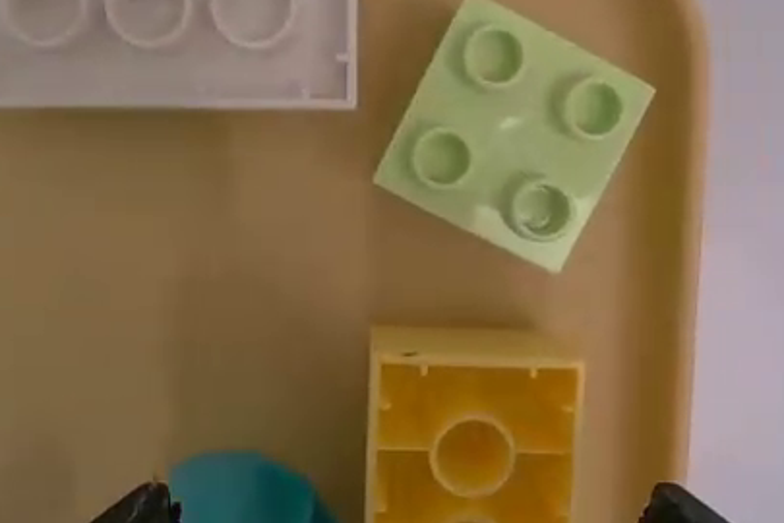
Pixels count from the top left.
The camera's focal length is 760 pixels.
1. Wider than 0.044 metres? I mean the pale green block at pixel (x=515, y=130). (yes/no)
no
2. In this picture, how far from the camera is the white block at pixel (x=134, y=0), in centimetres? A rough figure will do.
Roughly 12 centimetres from the viewpoint.
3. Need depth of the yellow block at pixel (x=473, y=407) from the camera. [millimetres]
It's roughly 115 millimetres from the lens.
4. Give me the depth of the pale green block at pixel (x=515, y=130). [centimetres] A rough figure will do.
It's 11 centimetres away.
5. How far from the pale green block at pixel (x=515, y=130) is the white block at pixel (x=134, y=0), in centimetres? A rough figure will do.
Just about 6 centimetres.
